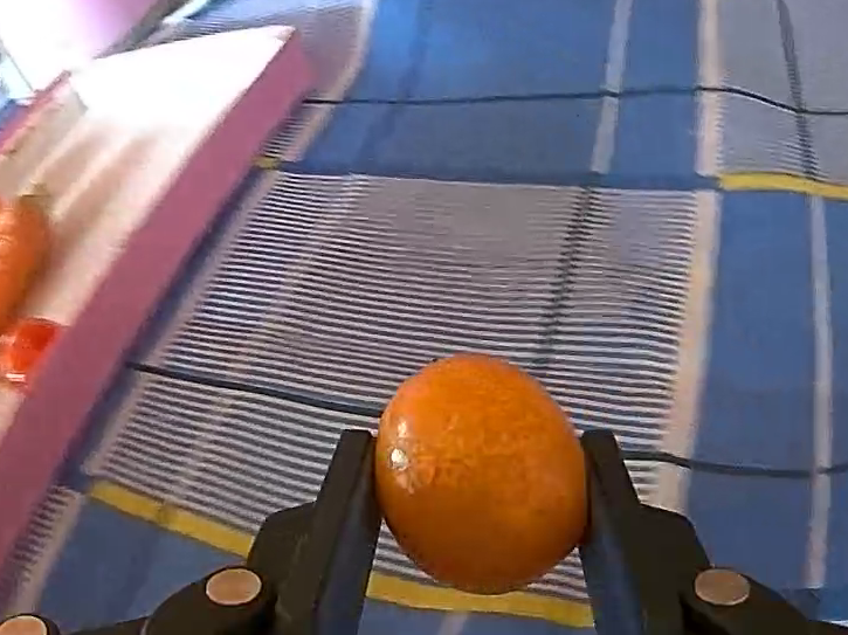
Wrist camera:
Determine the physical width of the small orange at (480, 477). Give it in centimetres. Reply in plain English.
Approximately 3.1 centimetres.
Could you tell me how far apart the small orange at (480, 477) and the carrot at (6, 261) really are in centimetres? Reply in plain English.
About 25.9 centimetres.
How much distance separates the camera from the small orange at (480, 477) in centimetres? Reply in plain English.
About 9.8 centimetres from the camera.
